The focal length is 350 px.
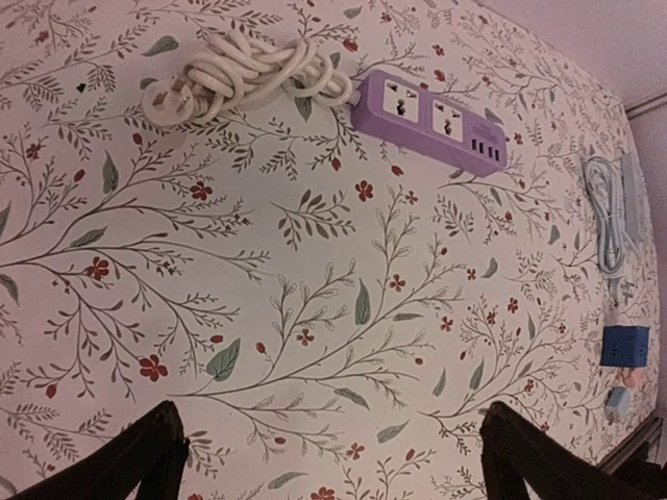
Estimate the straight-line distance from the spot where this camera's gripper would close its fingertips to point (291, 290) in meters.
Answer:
0.16

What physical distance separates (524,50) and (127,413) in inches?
25.29

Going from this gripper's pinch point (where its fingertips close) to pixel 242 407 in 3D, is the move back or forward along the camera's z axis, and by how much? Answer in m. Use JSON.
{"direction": "forward", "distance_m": 0.132}

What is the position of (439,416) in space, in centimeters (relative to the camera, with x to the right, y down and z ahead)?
(9.6, 15.1, 28.0)

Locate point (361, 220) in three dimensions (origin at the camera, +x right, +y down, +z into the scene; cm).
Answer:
(2.4, -2.0, 27.9)

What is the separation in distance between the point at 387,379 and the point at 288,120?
8.70 inches

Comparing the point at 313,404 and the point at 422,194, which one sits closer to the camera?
the point at 313,404

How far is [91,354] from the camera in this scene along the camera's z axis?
192mm

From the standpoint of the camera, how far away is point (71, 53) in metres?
0.21

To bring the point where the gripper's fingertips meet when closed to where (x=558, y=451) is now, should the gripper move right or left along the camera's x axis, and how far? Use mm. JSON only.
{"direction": "right", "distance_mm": 52}

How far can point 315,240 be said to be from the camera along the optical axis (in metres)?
0.26

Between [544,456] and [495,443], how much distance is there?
24 millimetres

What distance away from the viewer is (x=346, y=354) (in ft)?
0.85

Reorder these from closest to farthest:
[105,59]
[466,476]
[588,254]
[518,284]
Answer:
[105,59] → [466,476] → [518,284] → [588,254]

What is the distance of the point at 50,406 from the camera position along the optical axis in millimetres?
173

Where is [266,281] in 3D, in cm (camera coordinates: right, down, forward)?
(-4.5, 2.5, 24.5)

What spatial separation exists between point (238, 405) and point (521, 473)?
199 millimetres

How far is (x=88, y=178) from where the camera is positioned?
20.7 cm

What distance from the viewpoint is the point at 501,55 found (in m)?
0.40

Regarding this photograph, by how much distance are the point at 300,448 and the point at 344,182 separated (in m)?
0.21

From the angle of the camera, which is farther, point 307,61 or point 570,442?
point 570,442

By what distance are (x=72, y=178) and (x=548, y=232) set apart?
476mm

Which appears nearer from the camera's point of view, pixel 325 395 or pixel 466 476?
pixel 325 395

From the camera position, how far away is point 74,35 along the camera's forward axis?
0.690 feet

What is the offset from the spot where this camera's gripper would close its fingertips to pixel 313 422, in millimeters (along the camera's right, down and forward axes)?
(-14, 78, 148)

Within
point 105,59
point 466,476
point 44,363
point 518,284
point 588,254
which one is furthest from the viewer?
point 588,254

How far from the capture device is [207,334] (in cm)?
22.5
